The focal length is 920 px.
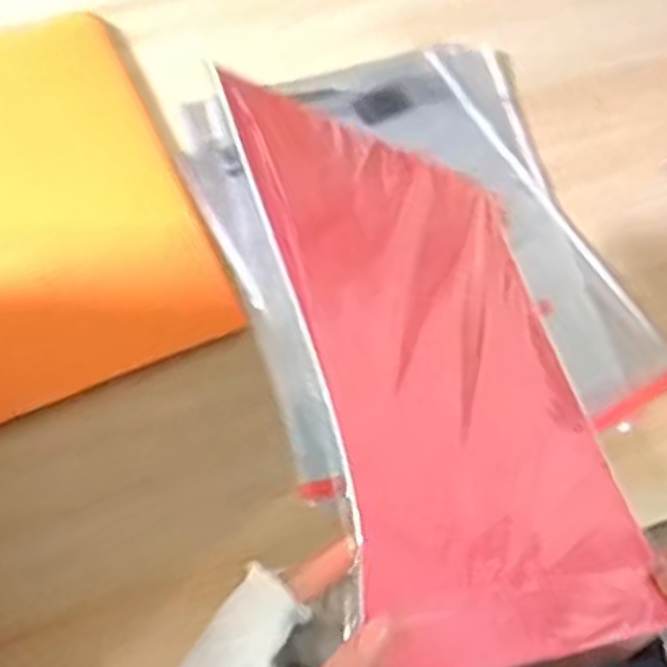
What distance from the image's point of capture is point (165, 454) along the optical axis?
0.602 metres

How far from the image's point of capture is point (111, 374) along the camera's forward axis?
59.8cm

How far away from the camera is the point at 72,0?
79.0 centimetres

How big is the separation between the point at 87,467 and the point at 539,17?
49.7 cm

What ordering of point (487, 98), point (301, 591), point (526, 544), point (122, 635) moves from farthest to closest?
point (487, 98), point (122, 635), point (526, 544), point (301, 591)

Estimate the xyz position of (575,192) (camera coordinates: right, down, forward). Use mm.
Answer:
(178, -103, 669)

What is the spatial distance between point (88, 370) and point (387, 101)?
303mm

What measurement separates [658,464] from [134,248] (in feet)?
1.225

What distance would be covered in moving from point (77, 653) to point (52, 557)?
6.0 cm

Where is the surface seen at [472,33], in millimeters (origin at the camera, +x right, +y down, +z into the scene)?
(112, -238, 741)

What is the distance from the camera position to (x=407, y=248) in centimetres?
47.9

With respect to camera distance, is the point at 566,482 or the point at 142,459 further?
the point at 142,459

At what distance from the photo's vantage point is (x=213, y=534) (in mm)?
599

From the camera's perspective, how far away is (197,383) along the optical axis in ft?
1.986

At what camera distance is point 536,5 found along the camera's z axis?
0.759 meters

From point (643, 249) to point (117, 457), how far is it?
1.261ft

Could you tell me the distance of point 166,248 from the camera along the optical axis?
0.627 metres

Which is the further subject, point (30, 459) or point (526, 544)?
point (30, 459)

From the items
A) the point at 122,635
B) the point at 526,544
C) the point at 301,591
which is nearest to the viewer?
the point at 301,591

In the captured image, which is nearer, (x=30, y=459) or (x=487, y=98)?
(x=30, y=459)

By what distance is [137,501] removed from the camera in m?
0.596

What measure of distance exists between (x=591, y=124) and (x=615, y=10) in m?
0.124

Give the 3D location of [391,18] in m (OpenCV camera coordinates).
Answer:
(0.047, -0.245, 0.736)
